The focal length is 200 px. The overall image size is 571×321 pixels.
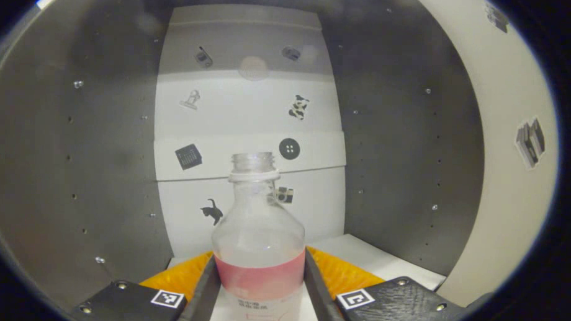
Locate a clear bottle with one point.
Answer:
(258,255)

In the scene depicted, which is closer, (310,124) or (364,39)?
(364,39)

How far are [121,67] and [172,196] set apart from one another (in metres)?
0.259

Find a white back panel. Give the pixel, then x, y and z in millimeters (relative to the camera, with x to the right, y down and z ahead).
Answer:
(247,112), at (-69, -102, 356)

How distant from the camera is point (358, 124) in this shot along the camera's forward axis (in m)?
0.353

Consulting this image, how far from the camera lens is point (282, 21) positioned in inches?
15.17

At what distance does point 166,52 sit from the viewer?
11.94 inches

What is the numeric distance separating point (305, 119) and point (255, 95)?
114mm

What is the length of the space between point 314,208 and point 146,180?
31.7 centimetres

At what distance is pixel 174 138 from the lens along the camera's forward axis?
313 mm

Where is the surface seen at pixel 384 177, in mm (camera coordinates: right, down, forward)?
(165, 33, 299)

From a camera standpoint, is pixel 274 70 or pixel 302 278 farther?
pixel 274 70

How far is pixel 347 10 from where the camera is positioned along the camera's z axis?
0.927 feet

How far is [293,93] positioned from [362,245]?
14.64 inches

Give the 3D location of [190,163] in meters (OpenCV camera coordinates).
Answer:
(-0.167, 0.008, 0.320)

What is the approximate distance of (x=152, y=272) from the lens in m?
0.201

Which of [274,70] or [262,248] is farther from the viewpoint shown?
[274,70]

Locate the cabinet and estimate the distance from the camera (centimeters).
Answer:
(393,264), 24.6 centimeters

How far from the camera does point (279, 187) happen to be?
0.370 metres

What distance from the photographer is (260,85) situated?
0.365 meters
